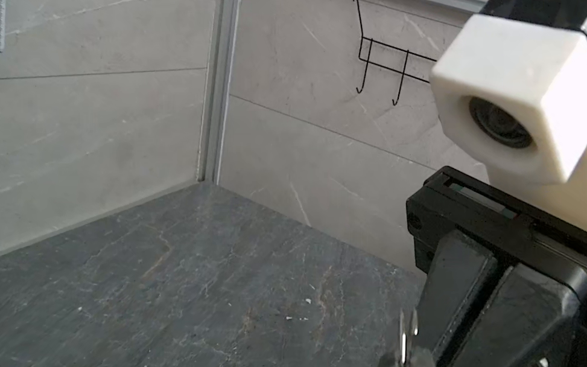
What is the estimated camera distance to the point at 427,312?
12.5cm

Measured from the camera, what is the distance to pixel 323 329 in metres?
0.62

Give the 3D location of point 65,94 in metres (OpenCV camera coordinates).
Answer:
(-0.327, -0.131, 0.724)

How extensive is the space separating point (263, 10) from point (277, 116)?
0.21 metres

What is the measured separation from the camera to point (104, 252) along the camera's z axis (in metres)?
0.73

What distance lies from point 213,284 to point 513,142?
0.64 meters

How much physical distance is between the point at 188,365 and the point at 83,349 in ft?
0.38

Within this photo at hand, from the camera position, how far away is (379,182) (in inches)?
32.28

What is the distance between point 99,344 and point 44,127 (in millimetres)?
325

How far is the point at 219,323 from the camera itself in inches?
24.22

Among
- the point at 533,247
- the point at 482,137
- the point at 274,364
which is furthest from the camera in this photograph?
the point at 274,364

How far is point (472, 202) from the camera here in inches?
5.64

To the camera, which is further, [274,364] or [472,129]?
[274,364]

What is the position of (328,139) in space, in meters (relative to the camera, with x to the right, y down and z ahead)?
(0.080, -0.088, 0.863)

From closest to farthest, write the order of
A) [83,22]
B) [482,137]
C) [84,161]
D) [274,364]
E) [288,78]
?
[482,137]
[274,364]
[83,22]
[84,161]
[288,78]

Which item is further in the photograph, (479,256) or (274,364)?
(274,364)

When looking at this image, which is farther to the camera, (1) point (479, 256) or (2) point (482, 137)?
(1) point (479, 256)

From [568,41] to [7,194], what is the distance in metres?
0.78

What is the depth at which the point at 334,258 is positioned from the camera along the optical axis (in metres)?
0.78

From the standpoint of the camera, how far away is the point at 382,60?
74.6 cm

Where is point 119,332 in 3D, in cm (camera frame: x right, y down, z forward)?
(-19.8, 16.7, 59.3)

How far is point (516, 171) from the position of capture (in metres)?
0.09

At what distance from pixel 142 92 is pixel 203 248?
0.955 feet
